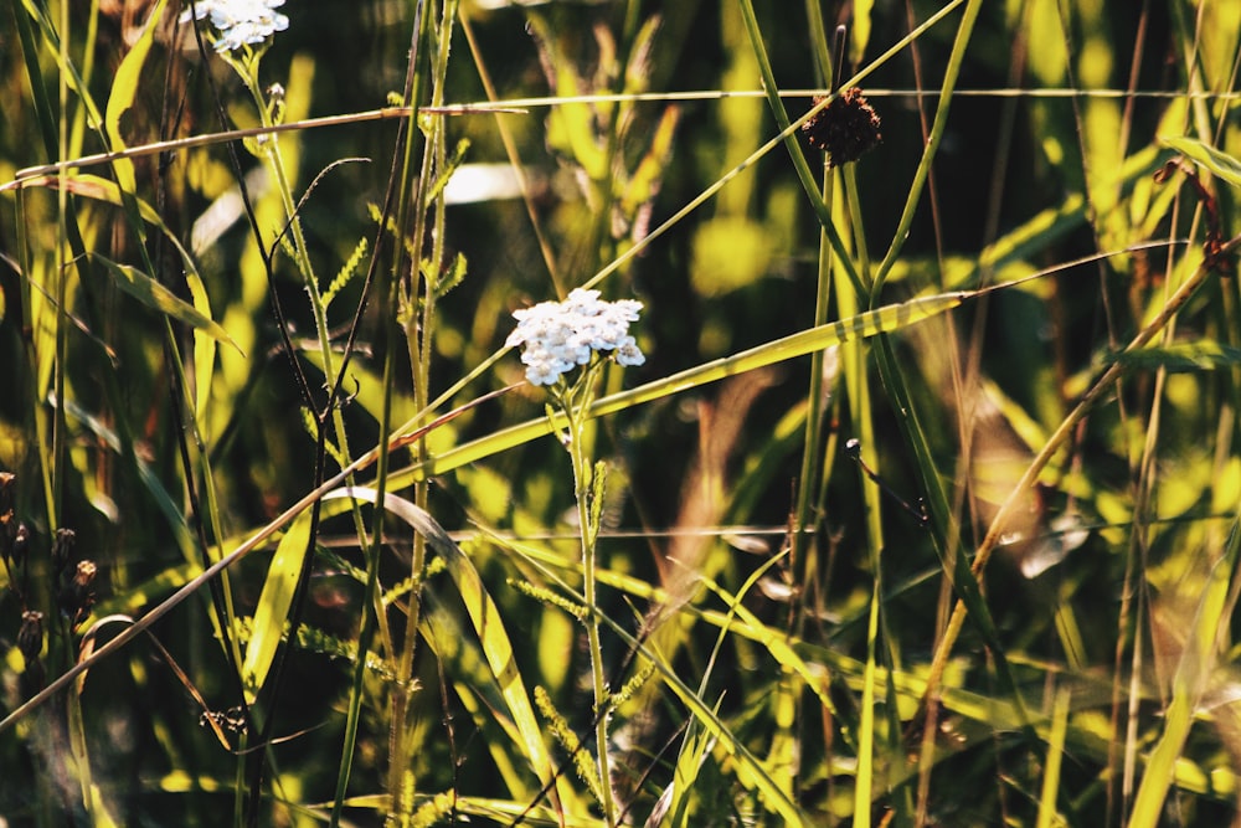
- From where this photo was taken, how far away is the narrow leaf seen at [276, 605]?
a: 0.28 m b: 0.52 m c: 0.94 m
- b: 0.52 m
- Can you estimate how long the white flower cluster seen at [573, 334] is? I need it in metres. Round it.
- 0.04 m
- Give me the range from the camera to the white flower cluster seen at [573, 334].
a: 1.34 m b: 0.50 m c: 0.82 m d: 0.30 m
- b: 0.50 m
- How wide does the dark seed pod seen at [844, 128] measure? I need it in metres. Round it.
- 0.02 m
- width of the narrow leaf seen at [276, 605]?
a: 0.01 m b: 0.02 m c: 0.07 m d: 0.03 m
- a: 0.01 m
